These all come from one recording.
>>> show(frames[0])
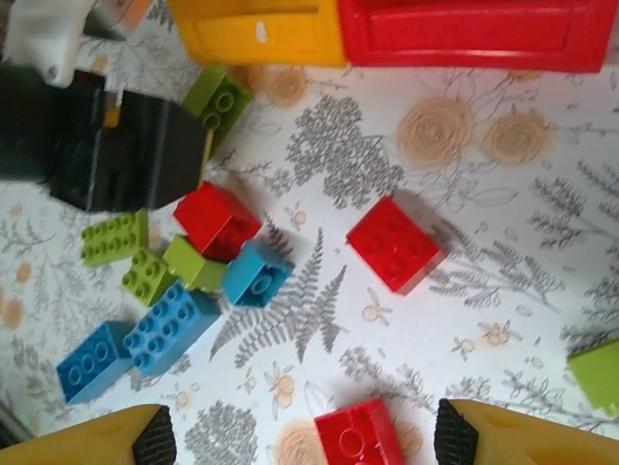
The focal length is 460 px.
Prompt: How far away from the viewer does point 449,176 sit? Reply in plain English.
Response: 24.3 cm, roughly.

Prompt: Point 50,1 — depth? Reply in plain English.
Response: Depth: 21.3 cm.

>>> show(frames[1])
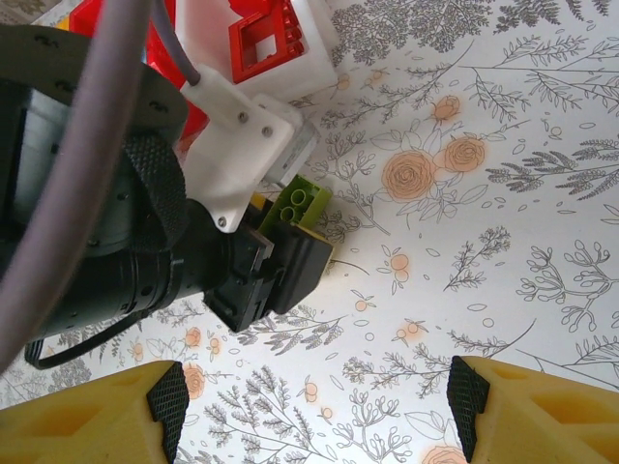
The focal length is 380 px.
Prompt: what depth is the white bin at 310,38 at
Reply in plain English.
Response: I'd say 27.8 cm.

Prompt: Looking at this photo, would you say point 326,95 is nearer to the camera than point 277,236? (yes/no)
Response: No

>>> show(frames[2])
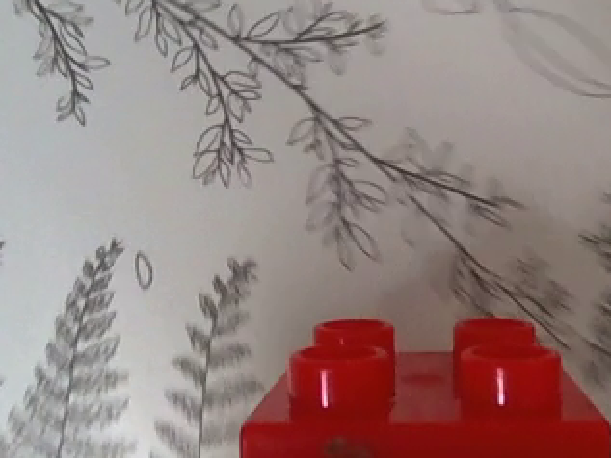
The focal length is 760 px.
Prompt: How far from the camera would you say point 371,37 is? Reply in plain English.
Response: I'd estimate 11.2 cm.

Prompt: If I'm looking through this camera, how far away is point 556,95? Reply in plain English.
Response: Close to 10.8 cm.

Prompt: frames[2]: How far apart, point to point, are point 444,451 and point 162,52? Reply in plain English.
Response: Just about 7.8 cm.

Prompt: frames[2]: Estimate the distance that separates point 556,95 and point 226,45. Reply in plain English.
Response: Best guess: 4.9 cm.

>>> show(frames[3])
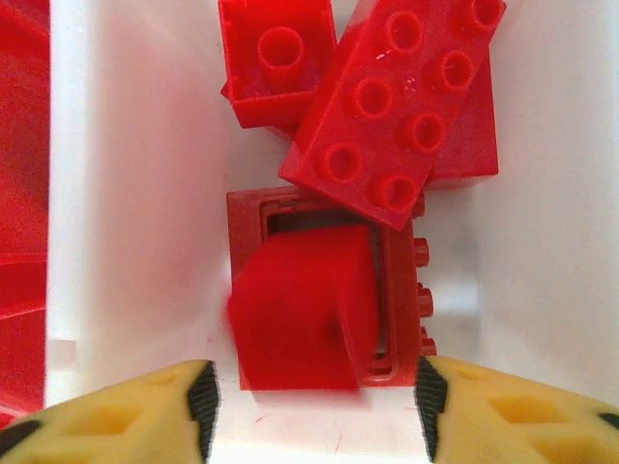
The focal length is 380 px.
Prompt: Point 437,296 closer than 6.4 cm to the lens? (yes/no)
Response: No

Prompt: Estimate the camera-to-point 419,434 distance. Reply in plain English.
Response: Estimated at 14.5 cm.

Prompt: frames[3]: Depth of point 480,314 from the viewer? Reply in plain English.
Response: Its depth is about 14.1 cm.

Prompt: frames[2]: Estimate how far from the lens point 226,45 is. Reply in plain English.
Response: I'd say 11.4 cm.

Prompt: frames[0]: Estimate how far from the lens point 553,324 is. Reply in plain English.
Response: 20.7 cm or so.

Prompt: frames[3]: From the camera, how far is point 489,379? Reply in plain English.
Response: It's 7.5 cm away.

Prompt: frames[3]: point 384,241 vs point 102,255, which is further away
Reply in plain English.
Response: Point 384,241 is further.

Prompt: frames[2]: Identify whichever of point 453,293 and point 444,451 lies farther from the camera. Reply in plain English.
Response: Point 453,293 sits farther back.

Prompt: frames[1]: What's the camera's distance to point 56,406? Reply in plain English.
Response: Somewhere near 6.9 cm.

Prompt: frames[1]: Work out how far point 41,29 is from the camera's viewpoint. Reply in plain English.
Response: Close to 11.8 cm.

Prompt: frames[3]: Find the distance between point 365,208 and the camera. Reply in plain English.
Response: It's 9.3 cm away.

